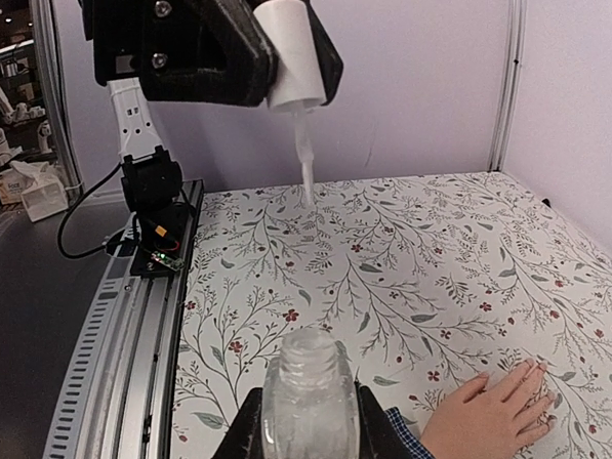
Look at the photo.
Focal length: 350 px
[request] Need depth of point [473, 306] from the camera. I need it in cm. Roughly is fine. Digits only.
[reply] 41
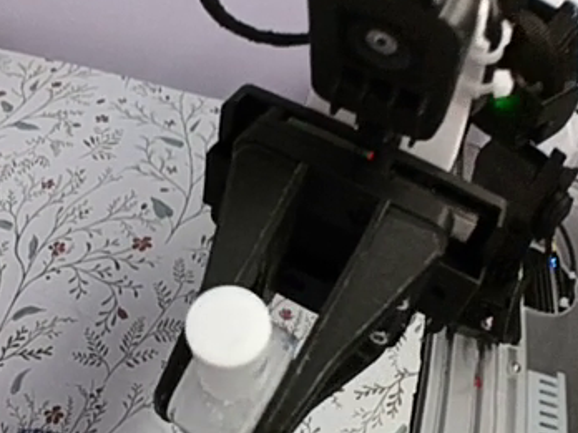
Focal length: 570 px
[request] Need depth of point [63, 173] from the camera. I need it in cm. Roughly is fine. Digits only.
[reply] 54
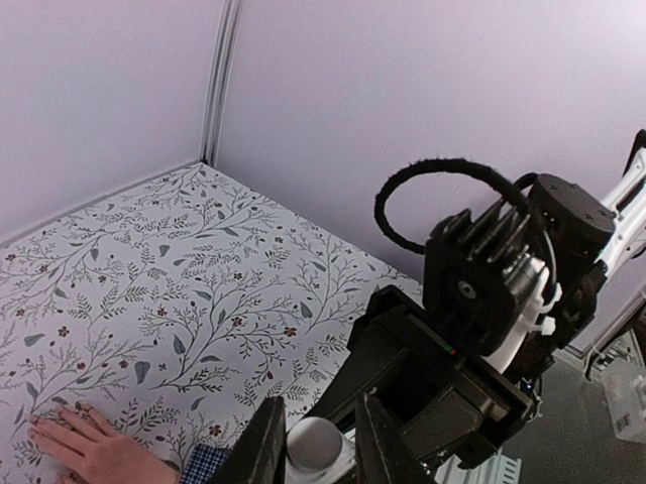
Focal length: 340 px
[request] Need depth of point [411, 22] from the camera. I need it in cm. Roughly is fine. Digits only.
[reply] 50
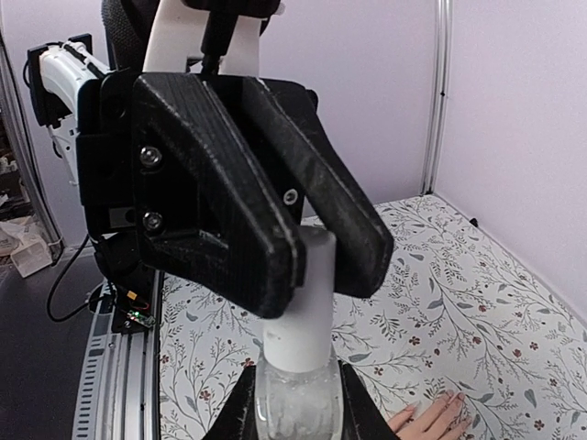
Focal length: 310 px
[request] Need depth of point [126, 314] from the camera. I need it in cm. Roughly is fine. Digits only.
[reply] 46
